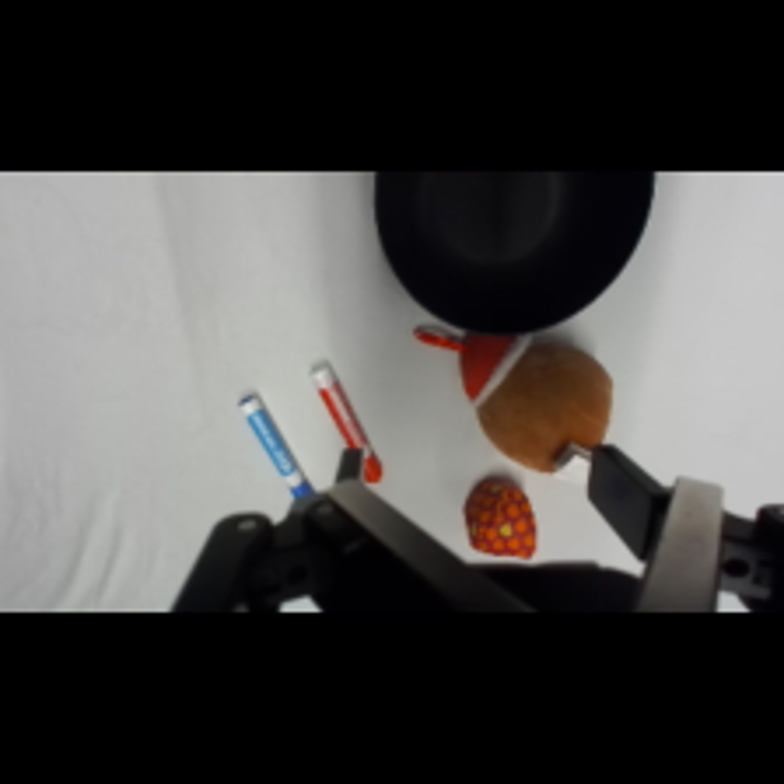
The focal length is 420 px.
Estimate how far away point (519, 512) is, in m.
0.38
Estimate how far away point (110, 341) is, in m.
0.37
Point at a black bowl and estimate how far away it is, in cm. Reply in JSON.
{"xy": [484, 250], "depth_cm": 33.7}
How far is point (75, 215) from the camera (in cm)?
33.4
